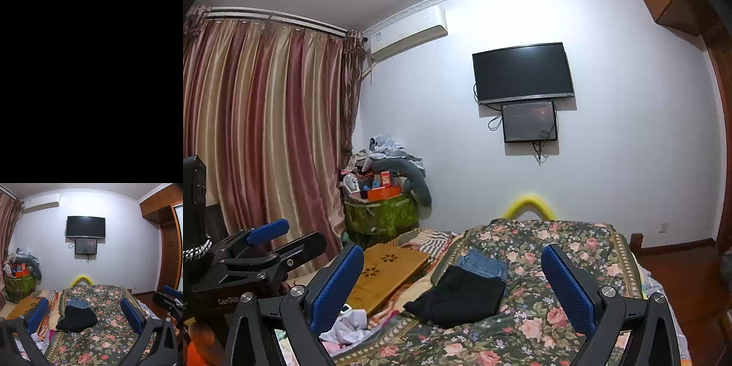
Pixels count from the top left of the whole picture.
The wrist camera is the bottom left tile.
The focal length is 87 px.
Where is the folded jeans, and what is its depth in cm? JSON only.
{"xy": [77, 303], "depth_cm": 71.5}
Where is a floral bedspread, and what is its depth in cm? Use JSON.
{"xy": [109, 336], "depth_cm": 31.9}
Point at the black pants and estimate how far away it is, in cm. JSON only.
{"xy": [78, 318], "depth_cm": 50.7}
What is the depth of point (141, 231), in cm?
153.2
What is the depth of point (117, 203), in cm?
135.3
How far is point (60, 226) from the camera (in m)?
1.430
